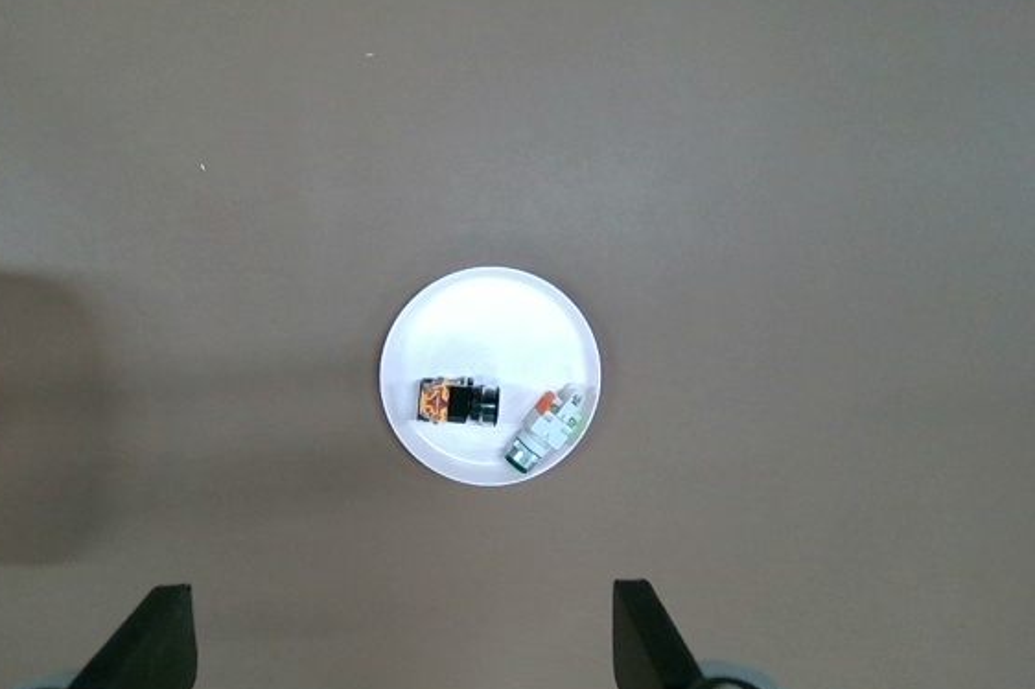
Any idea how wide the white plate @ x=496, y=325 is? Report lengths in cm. roughly 18.4 cm
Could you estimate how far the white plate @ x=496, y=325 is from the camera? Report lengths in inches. I'd estimate 23.8 in.
